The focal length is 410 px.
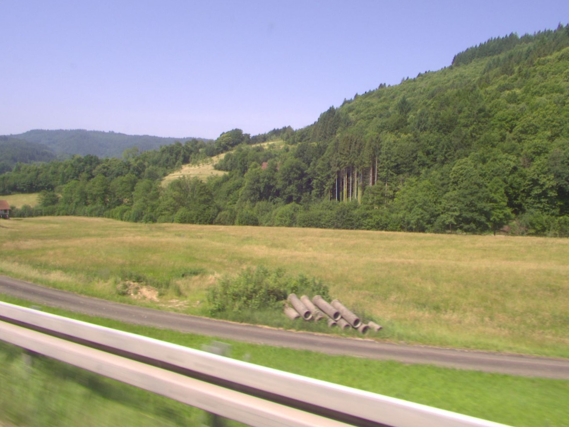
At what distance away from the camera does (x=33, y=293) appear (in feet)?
94.3

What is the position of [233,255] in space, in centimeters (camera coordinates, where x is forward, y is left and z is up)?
(6270, 770, -623)

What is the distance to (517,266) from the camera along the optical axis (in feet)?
165

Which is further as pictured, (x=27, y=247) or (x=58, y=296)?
(x=27, y=247)

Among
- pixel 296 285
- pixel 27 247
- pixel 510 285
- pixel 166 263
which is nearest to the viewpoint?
pixel 296 285

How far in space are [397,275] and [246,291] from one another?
2532 cm

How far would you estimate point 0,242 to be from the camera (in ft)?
261

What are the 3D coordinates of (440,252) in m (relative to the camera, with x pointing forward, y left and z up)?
(71.34, -28.09, -6.68)

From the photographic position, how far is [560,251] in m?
68.9

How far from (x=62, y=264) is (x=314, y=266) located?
3527 centimetres

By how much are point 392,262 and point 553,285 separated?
1925 cm

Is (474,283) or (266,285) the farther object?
(474,283)

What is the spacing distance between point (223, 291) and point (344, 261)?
31293 millimetres

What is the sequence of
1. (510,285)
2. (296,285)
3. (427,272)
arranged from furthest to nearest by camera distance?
(427,272) → (510,285) → (296,285)

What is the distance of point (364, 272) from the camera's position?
50.3 meters

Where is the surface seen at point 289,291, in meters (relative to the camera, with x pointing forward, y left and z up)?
(29.97, -0.41, -5.50)

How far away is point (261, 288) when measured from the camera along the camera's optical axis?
1150 inches

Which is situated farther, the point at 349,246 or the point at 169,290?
the point at 349,246

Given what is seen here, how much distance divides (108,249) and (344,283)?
43.4 meters

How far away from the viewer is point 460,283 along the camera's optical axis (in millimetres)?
43642

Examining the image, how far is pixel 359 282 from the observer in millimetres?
46782

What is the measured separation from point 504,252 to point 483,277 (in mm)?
29316

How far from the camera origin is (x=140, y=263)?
59.7m
